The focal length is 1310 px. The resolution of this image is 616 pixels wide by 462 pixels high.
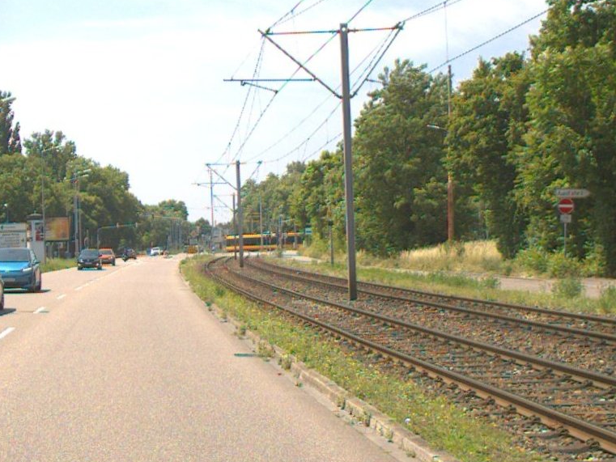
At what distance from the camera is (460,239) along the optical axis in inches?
3177

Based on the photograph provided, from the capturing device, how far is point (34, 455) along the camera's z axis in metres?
9.42

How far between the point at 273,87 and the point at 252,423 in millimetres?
25690

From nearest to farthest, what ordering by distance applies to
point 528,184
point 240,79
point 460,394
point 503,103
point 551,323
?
point 460,394 → point 551,323 → point 240,79 → point 528,184 → point 503,103

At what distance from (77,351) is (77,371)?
3.32 m

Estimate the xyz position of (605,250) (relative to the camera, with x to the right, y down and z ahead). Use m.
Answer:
(11.37, 0.73, 52.51)

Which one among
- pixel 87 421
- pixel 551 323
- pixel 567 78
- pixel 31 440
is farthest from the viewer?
pixel 567 78

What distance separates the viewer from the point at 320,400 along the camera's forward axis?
44.2ft

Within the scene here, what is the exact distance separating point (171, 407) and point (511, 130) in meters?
49.1

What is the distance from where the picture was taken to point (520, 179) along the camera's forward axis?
56.9 m

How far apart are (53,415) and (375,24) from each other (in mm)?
26691

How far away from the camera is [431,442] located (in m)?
10.0

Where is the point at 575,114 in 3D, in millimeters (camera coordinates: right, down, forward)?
(10405, -4340, 53158)

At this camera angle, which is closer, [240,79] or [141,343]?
[141,343]

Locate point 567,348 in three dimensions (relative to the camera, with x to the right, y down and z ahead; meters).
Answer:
(3.51, 1.53, 18.45)

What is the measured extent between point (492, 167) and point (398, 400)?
53.3m

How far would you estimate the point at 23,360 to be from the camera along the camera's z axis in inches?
687

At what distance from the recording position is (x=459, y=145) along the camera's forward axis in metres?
64.5

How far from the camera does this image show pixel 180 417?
11.6 metres

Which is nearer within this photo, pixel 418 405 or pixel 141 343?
pixel 418 405

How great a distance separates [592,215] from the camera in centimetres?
5329

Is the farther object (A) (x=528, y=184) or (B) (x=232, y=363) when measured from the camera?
(A) (x=528, y=184)

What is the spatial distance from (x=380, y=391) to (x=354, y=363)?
314 centimetres
